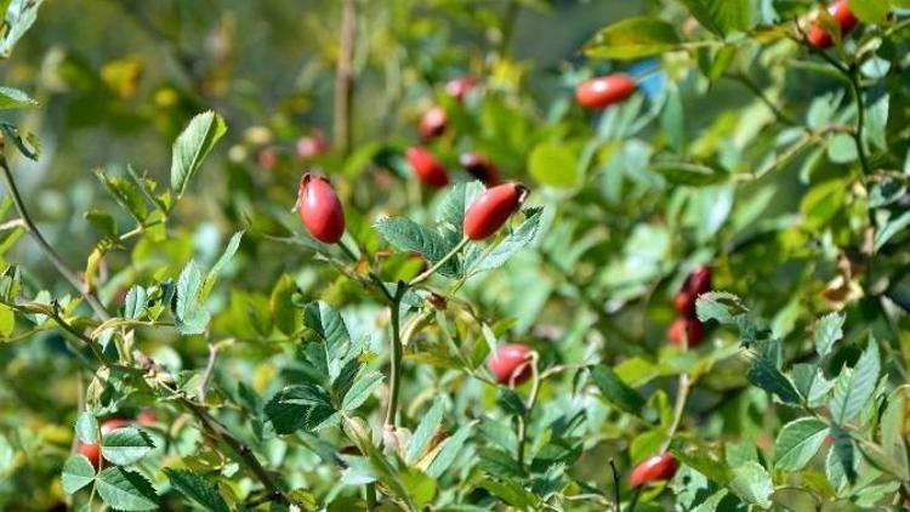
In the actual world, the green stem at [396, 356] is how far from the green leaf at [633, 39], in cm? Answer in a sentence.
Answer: Measured in 3D, the distance from the green stem at [396, 356] to the green leaf at [633, 39] is 18.2 centimetres.
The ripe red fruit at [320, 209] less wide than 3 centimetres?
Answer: yep
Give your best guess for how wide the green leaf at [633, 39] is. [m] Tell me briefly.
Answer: Measured across, the green leaf at [633, 39] comes to 0.012 metres.
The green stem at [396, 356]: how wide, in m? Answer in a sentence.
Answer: The true width of the green stem at [396, 356] is 0.002 metres.
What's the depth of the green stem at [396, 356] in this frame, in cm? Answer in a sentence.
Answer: The green stem at [396, 356] has a depth from the camera of 50.7 centimetres.
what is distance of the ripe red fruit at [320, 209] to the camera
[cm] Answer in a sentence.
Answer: From the viewpoint of this photo, the ripe red fruit at [320, 209] is 52.9 centimetres away.
